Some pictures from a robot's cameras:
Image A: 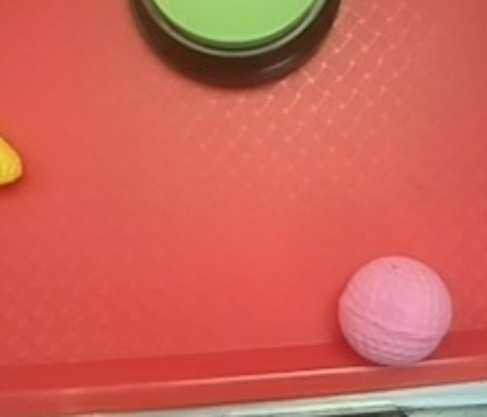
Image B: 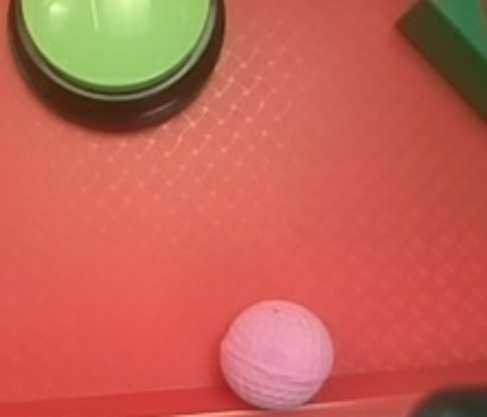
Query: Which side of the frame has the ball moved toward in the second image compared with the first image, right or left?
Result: left
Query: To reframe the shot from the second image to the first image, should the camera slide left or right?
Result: left
